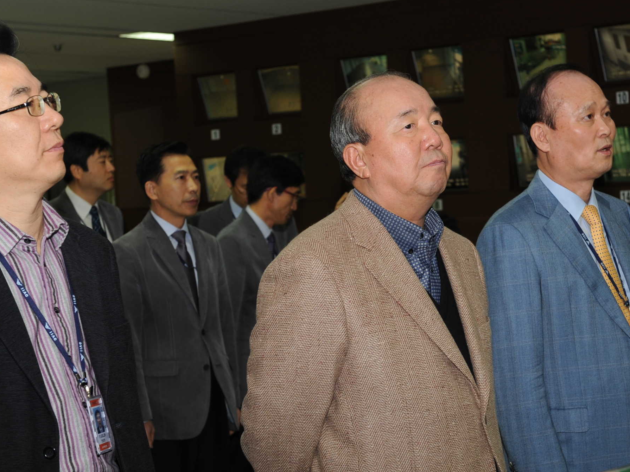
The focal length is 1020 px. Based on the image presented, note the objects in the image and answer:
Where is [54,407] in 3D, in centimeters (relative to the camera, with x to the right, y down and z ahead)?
(-46, 30, 182)

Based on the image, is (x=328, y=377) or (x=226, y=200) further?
(x=226, y=200)

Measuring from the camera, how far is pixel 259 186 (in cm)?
511

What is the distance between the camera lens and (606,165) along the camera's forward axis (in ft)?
8.61

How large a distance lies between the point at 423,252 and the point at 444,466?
18.4 inches

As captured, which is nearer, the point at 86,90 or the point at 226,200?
the point at 226,200

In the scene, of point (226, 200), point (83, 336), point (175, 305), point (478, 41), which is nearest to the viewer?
point (83, 336)

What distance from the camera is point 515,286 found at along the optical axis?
7.91ft

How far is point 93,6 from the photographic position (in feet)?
27.6

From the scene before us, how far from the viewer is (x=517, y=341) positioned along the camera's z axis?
2371 millimetres

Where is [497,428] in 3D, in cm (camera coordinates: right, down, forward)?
(39, 42, 217)

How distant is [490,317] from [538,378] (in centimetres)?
18

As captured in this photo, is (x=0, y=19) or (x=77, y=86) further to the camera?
(x=77, y=86)

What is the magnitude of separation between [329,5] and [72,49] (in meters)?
3.27

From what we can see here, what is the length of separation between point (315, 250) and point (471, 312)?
39 cm

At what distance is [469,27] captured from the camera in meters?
8.31

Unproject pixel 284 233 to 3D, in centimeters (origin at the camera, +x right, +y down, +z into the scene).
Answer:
(-17, -1, 594)

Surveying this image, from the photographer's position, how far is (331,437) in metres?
2.05

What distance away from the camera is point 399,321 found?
206cm

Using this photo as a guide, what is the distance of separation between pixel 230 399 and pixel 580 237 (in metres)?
2.15

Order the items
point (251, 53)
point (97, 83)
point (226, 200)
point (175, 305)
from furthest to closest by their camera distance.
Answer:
point (97, 83) > point (251, 53) > point (226, 200) > point (175, 305)

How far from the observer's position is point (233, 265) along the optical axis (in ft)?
16.5

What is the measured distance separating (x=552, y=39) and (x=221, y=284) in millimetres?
4495
